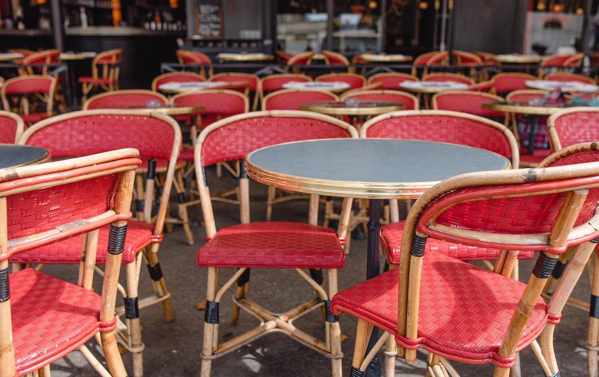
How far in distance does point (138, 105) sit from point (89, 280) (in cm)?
211

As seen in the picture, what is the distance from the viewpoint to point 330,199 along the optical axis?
3086mm

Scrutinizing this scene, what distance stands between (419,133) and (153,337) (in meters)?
1.32

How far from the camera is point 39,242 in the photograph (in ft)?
3.33

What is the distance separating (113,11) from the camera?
12445mm

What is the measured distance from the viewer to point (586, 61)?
978 cm

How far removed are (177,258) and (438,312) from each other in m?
1.92

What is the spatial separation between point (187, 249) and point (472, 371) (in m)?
1.73

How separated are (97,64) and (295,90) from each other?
7.42 m

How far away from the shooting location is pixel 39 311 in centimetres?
124

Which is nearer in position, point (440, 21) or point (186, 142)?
point (186, 142)

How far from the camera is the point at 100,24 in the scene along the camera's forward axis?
12344 mm

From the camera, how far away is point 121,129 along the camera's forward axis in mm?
2117

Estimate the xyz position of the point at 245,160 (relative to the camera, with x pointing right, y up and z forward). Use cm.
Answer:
(-16, 8, 158)

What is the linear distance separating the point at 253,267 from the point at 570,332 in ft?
4.38

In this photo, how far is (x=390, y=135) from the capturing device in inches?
85.9

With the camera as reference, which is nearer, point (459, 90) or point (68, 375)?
point (68, 375)

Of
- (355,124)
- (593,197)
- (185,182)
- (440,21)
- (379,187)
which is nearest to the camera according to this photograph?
(593,197)

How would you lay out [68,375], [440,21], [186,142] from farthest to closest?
[440,21] → [186,142] → [68,375]

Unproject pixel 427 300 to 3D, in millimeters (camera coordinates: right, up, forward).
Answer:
(306, -268, 1288)

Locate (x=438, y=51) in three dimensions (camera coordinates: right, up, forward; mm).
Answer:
(3076, 3045, 11938)

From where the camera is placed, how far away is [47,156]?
1629 millimetres

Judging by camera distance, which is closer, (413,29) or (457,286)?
(457,286)
